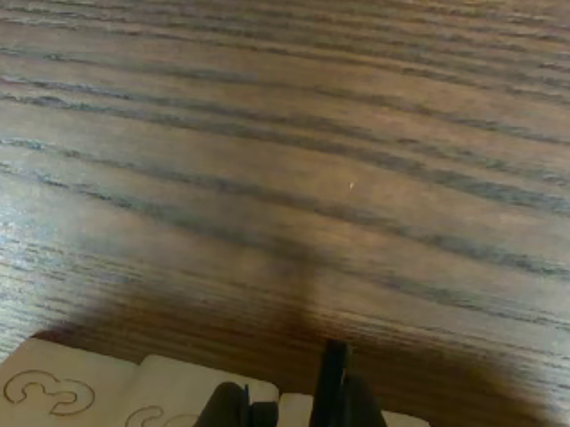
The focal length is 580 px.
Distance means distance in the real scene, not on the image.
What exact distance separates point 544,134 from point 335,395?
0.167ft

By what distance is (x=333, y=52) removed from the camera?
0.304 feet

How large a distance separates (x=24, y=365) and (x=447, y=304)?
87mm

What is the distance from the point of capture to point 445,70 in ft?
0.297

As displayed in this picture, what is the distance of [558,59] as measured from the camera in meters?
0.087

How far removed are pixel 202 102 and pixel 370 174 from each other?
3.1 cm

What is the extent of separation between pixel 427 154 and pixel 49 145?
0.231 feet

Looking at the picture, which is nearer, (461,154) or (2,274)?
(461,154)

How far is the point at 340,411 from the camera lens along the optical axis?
0.077 m

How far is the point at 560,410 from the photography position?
0.110 meters

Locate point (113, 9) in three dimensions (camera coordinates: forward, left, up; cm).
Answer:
(9.7, 2.9, 3.5)

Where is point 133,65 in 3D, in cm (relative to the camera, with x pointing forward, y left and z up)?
(10.0, 2.7, 2.6)

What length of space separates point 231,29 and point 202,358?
6.7 cm

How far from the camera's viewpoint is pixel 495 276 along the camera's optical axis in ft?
0.334

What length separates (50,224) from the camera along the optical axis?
11.7 cm

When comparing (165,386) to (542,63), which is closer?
(542,63)

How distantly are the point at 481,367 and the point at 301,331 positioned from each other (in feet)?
0.111

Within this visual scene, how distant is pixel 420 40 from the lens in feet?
0.293

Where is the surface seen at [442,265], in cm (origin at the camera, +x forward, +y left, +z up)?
(10.3, -2.7, -0.9)

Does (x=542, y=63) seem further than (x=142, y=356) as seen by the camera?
No

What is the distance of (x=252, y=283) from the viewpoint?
112mm
